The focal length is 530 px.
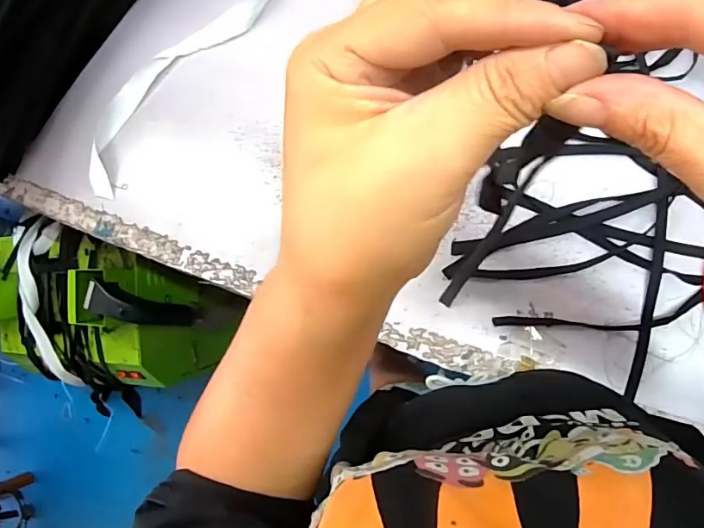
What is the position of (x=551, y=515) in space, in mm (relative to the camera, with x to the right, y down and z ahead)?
(83, 109, 198)

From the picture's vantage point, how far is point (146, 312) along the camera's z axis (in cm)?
79.0

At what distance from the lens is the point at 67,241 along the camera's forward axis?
0.939 metres

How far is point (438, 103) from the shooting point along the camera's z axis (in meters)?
0.136

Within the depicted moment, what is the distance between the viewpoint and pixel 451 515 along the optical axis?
0.647 feet

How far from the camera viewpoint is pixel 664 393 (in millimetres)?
453

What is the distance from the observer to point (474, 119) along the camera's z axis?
0.131 meters

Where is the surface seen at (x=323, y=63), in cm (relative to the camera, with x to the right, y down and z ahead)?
(-1.0, -5.7, 14.3)

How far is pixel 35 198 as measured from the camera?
63.7 cm

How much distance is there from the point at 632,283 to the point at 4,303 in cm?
109.7

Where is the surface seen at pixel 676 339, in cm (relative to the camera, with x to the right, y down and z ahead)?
(32.4, 7.4, 45.6)

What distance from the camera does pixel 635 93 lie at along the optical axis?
0.374 feet

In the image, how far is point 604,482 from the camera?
19.7cm
